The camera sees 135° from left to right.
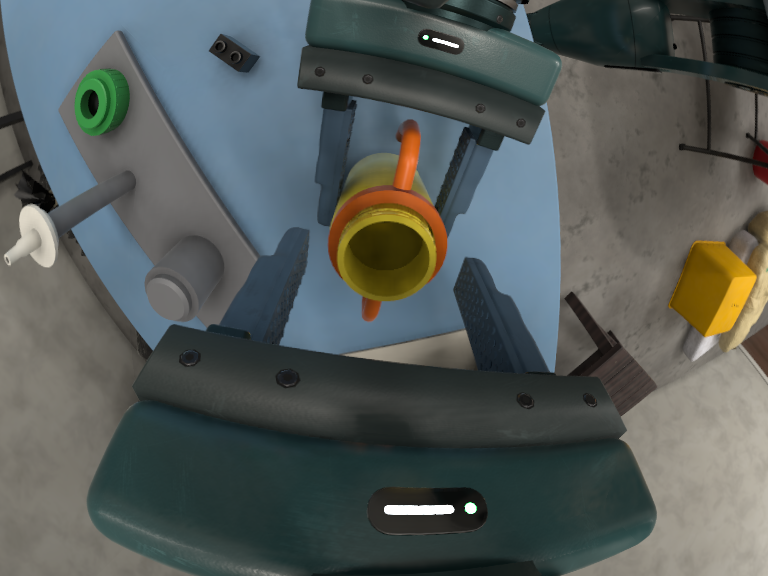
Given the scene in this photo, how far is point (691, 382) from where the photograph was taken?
64.43 inches

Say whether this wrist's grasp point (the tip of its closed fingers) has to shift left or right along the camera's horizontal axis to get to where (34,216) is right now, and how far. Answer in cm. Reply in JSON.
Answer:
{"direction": "left", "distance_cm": 22.3}

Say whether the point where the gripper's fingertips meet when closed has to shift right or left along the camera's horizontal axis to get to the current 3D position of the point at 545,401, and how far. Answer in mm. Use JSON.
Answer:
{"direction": "right", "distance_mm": 36}

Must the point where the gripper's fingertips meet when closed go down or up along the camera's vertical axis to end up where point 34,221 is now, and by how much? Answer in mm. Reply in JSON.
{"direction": "up", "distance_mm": 30}

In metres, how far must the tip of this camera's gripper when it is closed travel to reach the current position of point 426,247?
0.023

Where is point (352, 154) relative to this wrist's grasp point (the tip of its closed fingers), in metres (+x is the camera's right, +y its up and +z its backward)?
(-0.025, 0.089, -0.080)

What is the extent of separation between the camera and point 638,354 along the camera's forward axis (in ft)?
4.943

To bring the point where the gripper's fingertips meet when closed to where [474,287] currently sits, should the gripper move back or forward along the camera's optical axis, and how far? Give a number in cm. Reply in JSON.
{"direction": "back", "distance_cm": 1.8}

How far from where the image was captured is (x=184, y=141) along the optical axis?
0.216 metres

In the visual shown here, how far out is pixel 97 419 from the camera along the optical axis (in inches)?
40.76

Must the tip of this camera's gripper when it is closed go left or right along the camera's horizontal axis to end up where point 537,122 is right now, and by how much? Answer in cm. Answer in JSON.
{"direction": "right", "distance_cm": 7.0}

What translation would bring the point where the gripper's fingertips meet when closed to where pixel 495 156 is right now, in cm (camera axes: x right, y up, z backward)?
(8.7, 9.1, -8.0)

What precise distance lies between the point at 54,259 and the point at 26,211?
40mm

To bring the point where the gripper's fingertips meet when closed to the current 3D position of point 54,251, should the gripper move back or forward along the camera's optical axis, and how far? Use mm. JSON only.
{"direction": "back", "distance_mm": 21}

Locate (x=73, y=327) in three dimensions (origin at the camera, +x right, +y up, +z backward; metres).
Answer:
(-1.489, -0.189, -1.044)

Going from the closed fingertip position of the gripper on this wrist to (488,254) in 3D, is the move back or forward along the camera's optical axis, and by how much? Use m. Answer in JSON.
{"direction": "forward", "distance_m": 0.129}

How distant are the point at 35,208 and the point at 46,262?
40 millimetres

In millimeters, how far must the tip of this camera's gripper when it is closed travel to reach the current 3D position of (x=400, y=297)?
21

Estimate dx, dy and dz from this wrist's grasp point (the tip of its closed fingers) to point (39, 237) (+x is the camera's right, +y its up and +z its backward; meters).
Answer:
(-0.224, 0.020, 0.029)

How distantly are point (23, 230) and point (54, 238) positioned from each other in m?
0.040
